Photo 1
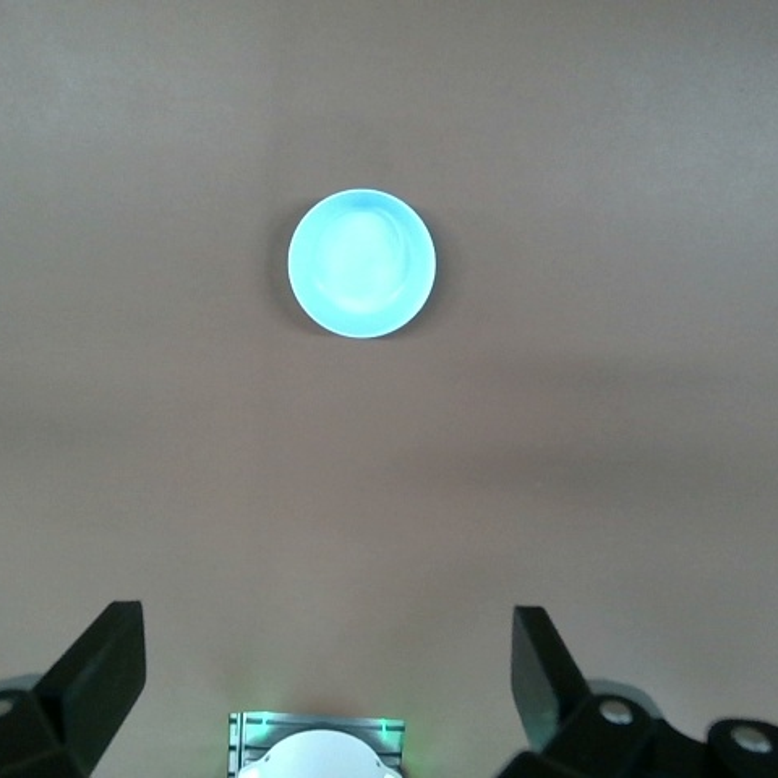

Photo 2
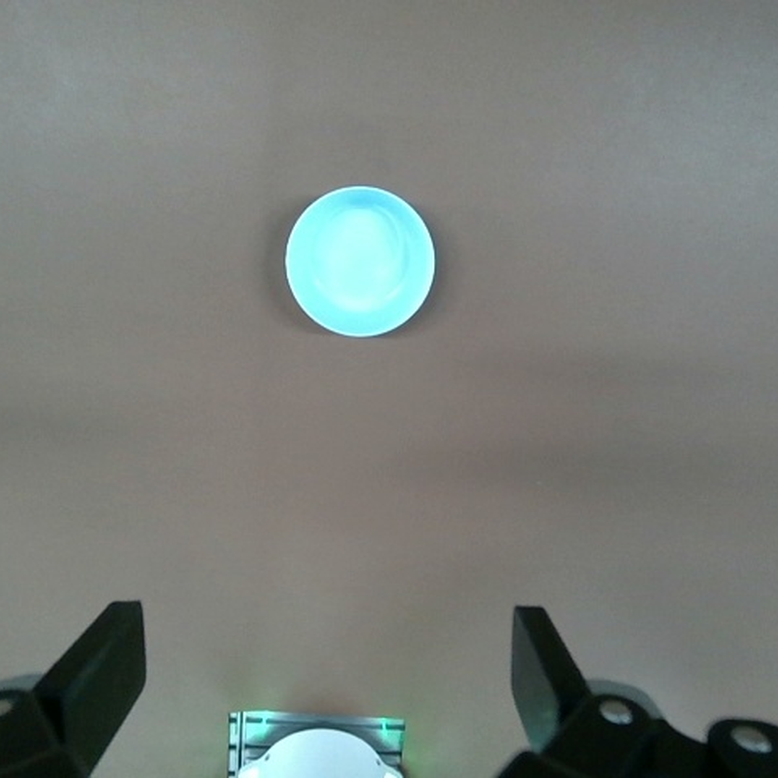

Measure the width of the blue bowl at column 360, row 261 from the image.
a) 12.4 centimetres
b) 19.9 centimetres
a)
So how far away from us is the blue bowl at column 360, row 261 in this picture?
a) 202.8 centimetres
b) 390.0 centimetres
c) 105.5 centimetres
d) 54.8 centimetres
d)
